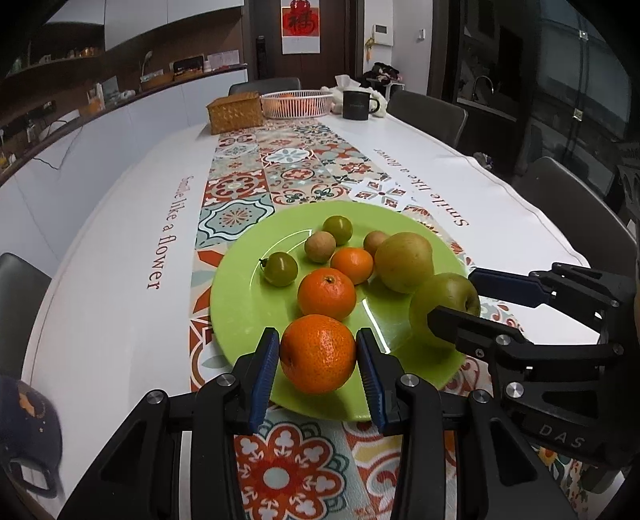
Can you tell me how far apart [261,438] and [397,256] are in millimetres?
157

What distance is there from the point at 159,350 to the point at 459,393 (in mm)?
237

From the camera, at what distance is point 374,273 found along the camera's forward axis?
0.700 feet

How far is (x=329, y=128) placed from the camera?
1.850 feet

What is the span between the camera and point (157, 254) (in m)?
0.24

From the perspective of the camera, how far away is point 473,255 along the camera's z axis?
240 millimetres

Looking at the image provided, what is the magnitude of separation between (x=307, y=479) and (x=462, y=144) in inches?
90.54

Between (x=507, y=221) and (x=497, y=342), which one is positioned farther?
(x=507, y=221)

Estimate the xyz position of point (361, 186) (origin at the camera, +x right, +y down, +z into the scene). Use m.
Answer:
(0.064, -0.123, 0.336)

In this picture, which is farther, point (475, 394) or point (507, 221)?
point (507, 221)

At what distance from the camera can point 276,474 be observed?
111 millimetres

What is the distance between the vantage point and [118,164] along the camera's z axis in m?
1.00

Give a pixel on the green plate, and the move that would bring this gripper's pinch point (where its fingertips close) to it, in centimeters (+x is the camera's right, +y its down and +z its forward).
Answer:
[239, 303], offset (-5.9, -1.1, 5.0)

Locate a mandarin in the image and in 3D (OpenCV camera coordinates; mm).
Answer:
[317, 353], at (0, 35, 100)

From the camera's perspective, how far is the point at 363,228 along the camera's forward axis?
24.7 centimetres

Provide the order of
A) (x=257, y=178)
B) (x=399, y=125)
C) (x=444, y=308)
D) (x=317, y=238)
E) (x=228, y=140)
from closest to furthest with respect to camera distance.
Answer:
(x=444, y=308), (x=317, y=238), (x=257, y=178), (x=228, y=140), (x=399, y=125)

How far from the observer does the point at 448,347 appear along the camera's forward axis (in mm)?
133

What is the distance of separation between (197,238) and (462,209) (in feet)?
1.17

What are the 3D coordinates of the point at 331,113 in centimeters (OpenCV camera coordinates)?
(5.0, -55.0, 72.5)
